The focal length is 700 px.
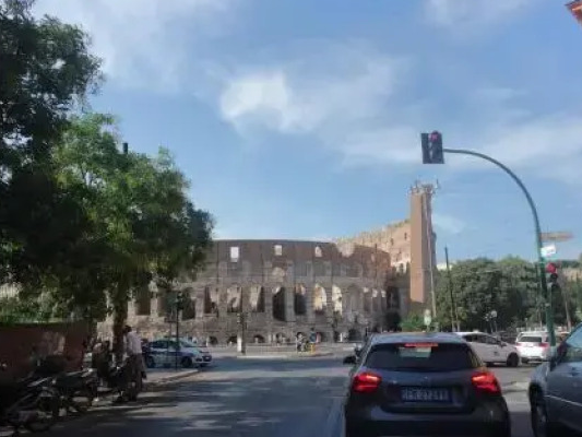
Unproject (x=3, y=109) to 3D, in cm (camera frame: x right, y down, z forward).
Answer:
(-425, -161, 1042)

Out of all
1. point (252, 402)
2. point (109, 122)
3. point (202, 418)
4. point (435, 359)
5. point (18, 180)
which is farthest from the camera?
point (109, 122)

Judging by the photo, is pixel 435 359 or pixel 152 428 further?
pixel 152 428

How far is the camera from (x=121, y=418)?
13.3 meters

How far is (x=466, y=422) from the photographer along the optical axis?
7218 mm

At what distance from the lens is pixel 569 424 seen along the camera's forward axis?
7596 millimetres

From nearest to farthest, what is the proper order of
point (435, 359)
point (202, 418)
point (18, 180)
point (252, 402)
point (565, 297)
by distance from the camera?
point (435, 359), point (18, 180), point (202, 418), point (252, 402), point (565, 297)

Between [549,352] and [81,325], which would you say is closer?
[549,352]

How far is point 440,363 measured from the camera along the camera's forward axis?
7.57m

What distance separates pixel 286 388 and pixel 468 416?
12.8m

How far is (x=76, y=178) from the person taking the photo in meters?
19.5

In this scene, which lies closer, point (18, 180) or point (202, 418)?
point (18, 180)

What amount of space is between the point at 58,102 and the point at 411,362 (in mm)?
7085

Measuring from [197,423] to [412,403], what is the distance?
5.69 meters

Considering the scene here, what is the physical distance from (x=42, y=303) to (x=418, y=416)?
20.5 m

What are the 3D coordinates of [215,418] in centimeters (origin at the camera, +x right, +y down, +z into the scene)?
(-135, 360, 1254)

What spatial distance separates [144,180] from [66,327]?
18.3ft

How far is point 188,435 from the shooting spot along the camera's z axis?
34.8 ft

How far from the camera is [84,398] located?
51.8ft

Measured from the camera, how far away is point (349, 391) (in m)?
7.66

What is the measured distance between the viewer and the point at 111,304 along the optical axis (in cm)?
2434

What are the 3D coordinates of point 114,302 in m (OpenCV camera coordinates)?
(-5.85, 2.76, 23.17)

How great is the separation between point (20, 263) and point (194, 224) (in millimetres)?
13538
